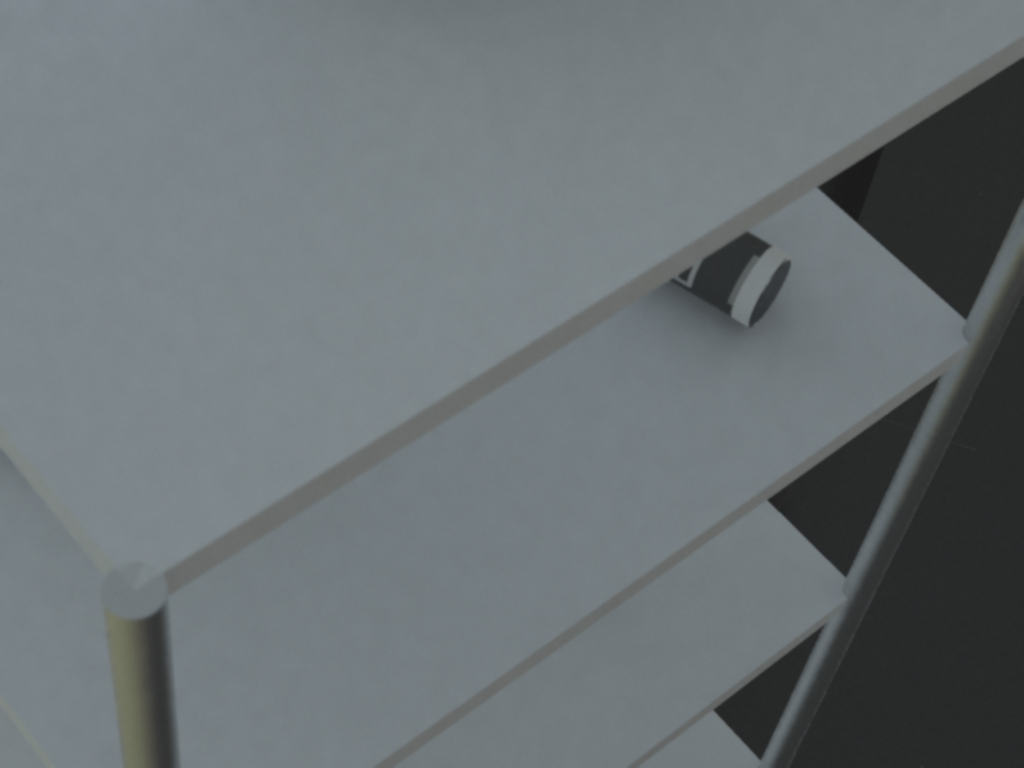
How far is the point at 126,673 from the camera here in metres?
0.401

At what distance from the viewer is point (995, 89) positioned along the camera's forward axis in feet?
4.774

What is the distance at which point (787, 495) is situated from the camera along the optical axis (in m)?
1.221

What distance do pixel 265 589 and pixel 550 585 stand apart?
3.22 inches

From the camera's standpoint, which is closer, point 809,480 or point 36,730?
point 36,730

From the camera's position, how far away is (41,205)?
1.437 feet

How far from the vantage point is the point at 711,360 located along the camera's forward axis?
64.3 cm

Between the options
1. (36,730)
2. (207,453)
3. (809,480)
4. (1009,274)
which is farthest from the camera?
(809,480)

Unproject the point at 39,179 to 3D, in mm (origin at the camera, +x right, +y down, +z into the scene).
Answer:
(-102, -44, 442)

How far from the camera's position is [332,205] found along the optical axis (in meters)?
0.446

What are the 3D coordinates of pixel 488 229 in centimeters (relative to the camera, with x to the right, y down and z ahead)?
(-0.5, -3.4, 44.7)

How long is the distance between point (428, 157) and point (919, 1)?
0.442 ft

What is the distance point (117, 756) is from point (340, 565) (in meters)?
0.084

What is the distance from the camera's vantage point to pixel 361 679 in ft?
1.859

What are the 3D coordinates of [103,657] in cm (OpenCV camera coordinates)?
(-11.3, 7.5, 56.3)

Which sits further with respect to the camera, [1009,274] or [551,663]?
[551,663]

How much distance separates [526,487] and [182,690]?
0.391 feet

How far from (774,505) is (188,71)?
0.793 meters

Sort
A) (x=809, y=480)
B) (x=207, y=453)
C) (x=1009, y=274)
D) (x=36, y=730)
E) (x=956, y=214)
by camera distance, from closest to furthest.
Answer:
(x=207, y=453)
(x=36, y=730)
(x=1009, y=274)
(x=809, y=480)
(x=956, y=214)

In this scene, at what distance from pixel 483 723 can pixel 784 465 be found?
18.5 cm

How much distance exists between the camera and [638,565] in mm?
597

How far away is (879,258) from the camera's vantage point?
0.675 metres

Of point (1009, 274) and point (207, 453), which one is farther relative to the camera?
point (1009, 274)
